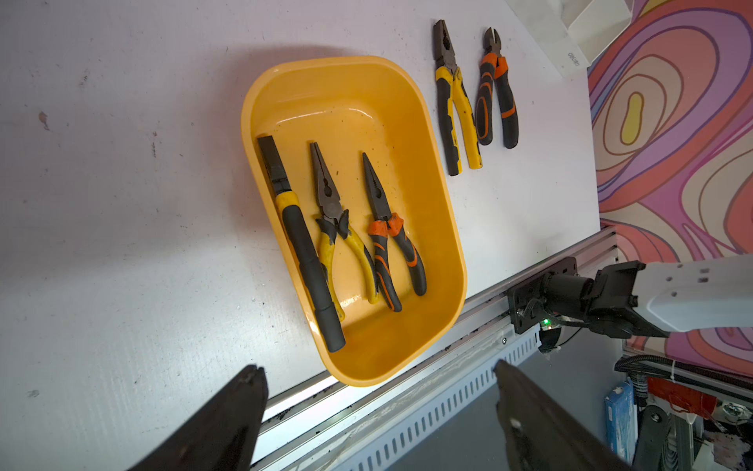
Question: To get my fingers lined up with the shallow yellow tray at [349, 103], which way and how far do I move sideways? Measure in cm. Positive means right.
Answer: -2.8

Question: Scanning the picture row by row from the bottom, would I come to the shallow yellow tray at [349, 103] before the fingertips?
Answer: no

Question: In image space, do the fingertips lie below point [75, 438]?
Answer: no

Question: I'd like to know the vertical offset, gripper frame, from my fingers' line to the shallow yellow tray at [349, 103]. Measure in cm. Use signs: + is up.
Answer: 7.6

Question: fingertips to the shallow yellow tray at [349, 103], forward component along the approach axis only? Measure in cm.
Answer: 23.3

